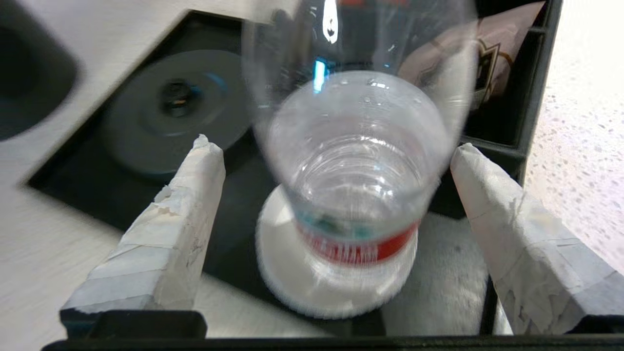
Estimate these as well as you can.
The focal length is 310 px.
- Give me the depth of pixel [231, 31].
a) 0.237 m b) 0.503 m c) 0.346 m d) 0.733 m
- c) 0.346 m
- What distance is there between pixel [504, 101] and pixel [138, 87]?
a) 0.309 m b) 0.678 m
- a) 0.309 m
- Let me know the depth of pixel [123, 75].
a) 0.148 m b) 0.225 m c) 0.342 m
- c) 0.342 m
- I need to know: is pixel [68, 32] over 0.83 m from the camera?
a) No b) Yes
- a) No
